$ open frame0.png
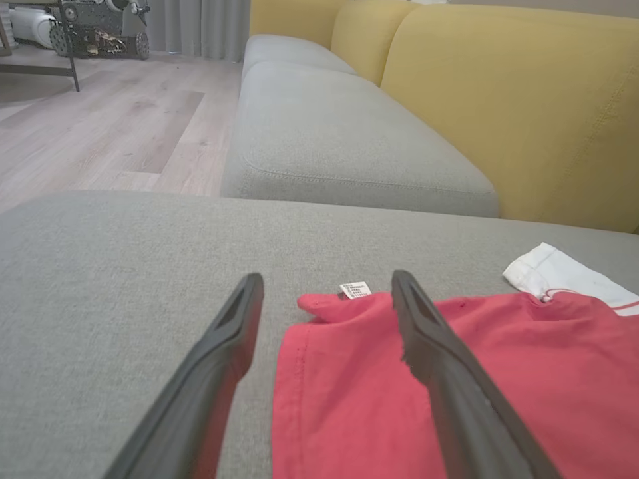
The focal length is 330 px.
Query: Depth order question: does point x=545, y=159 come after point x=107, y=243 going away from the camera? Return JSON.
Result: {"estimate": true}
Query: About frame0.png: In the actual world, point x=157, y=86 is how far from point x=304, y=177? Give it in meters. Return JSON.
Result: {"estimate_m": 2.044}
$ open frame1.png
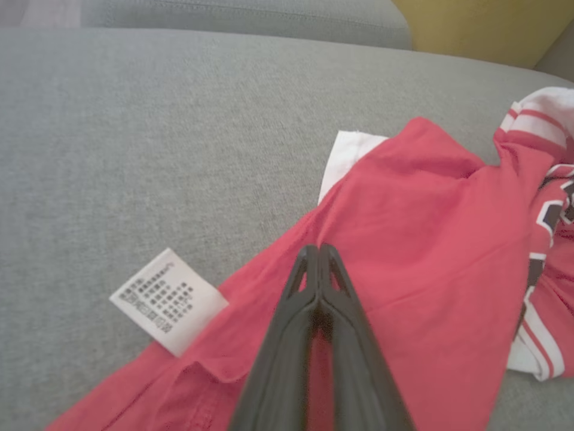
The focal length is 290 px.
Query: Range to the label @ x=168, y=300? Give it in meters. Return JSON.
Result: {"estimate_m": 0.108}
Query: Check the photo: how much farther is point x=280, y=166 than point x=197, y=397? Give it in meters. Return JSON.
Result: {"estimate_m": 0.079}
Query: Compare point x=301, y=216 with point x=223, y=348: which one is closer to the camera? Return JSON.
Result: {"estimate": "point x=223, y=348"}
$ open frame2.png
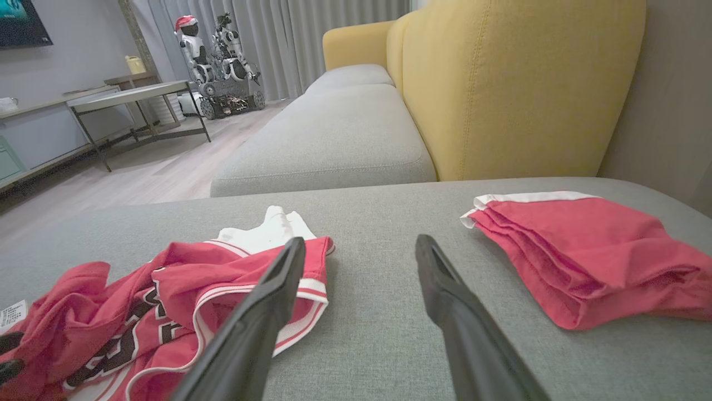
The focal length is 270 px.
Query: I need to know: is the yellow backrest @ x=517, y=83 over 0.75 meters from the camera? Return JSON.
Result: {"estimate": false}
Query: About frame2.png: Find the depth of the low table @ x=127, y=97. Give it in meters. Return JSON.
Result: {"estimate_m": 1.752}
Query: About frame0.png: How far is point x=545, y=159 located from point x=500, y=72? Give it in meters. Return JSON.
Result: {"estimate_m": 0.276}
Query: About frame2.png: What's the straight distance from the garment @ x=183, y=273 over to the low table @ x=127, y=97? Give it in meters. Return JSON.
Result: {"estimate_m": 2.236}
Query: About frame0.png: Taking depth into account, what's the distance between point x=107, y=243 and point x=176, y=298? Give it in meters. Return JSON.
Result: {"estimate_m": 0.104}
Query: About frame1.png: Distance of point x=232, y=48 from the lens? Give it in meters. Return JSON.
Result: {"estimate_m": 0.271}
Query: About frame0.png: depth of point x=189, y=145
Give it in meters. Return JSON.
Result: {"estimate_m": 1.432}
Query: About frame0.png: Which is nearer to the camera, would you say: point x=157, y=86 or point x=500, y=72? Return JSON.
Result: {"estimate": "point x=500, y=72"}
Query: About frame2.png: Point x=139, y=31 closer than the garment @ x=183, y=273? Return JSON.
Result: {"estimate": false}
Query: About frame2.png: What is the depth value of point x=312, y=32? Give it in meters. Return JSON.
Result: {"estimate_m": 3.210}
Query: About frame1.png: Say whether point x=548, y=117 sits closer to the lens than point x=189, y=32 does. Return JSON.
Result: {"estimate": true}
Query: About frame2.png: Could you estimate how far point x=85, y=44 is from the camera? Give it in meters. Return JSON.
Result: {"estimate_m": 2.216}
